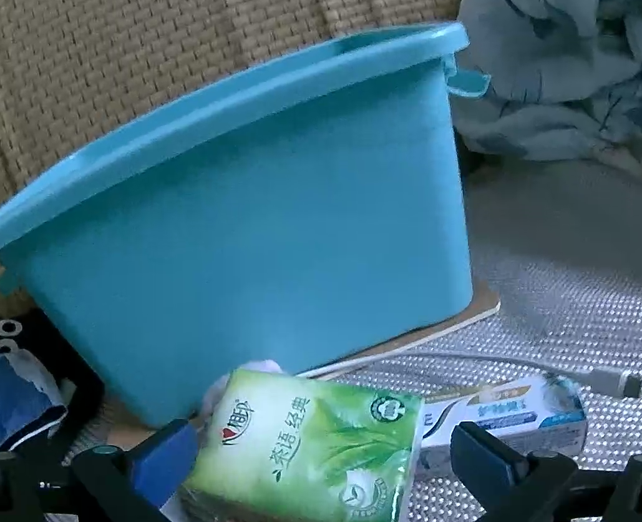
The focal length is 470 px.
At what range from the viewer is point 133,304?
210 millimetres

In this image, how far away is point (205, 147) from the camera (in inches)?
7.11

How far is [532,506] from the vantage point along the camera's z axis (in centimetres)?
6.9

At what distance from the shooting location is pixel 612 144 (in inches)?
11.63

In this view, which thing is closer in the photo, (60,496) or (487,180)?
(60,496)

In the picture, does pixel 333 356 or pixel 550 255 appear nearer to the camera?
pixel 333 356

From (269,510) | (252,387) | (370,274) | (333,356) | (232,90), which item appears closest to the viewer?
(269,510)

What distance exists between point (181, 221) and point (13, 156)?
0.311 metres

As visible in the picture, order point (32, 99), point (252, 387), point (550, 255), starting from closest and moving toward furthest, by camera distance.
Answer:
point (252, 387), point (550, 255), point (32, 99)

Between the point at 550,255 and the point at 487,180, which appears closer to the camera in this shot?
the point at 550,255

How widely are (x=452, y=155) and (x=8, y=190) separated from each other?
40.9 cm

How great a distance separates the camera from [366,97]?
0.185m

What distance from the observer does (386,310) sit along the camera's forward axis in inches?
9.65

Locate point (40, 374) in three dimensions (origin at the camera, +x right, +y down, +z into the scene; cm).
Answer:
(-19.7, 7.5, 27.7)

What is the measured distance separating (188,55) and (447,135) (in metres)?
0.296

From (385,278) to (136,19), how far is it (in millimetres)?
347

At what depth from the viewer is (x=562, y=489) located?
7.3 cm

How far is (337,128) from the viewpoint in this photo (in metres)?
0.190

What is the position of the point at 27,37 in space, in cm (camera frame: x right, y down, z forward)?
(-28.1, -22.6, 35.0)

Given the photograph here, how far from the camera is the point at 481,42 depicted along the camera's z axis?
13.03 inches

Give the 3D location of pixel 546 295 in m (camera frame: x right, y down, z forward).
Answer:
(0.130, 0.017, 0.247)

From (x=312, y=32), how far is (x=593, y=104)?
10.36 inches

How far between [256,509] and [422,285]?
0.486 ft
